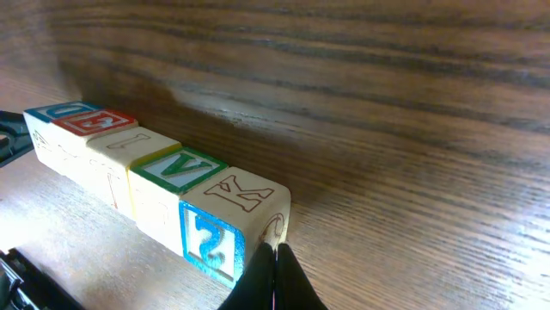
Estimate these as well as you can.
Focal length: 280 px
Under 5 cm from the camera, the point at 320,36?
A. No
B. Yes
A

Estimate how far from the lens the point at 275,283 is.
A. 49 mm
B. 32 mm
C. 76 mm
C

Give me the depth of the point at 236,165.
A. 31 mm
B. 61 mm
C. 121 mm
C

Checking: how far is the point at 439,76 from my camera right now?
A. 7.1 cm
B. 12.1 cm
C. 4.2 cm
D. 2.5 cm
A

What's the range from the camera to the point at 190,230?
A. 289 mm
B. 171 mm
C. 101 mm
C

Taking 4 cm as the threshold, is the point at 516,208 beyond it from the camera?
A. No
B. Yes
B

